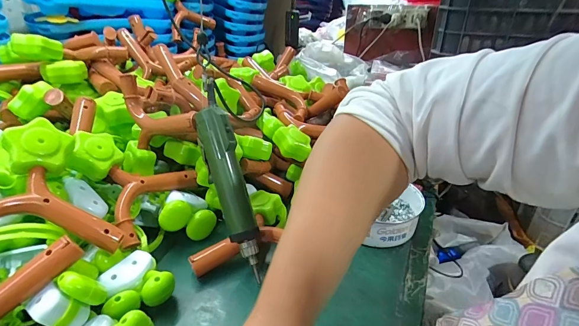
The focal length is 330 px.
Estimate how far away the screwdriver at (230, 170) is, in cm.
46.4
